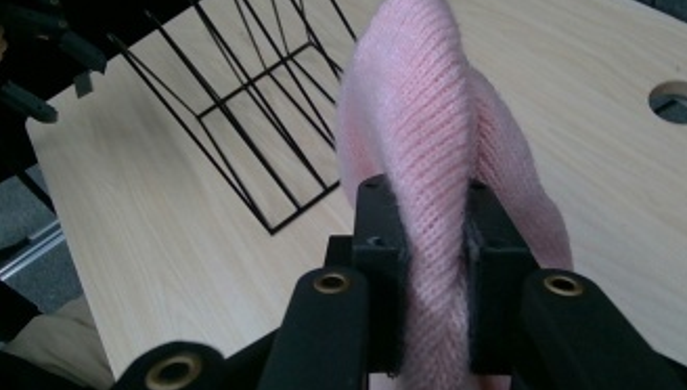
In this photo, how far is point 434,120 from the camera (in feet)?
0.278

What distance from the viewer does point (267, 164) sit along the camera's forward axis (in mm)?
460

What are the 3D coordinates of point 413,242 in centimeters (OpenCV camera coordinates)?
(1.3, 0.9, 8.4)

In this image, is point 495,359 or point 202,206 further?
point 202,206

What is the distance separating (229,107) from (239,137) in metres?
0.048

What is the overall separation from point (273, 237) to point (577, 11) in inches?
15.11

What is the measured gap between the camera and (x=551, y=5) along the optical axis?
464mm

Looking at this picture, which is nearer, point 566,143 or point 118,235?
point 566,143

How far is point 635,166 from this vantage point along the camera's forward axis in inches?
13.99

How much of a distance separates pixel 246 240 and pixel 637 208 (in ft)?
1.084

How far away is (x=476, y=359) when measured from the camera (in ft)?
0.262

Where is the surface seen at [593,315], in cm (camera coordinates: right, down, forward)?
(3.4, 1.7, 6.1)

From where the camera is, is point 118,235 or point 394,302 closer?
point 394,302

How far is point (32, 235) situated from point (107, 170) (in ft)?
3.620

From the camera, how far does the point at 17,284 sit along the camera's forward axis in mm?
1333

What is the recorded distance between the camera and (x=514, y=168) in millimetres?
113

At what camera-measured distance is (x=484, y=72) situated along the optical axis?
0.444 metres

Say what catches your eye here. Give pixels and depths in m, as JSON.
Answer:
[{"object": "pink hat", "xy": [424, 154], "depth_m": 0.085}]
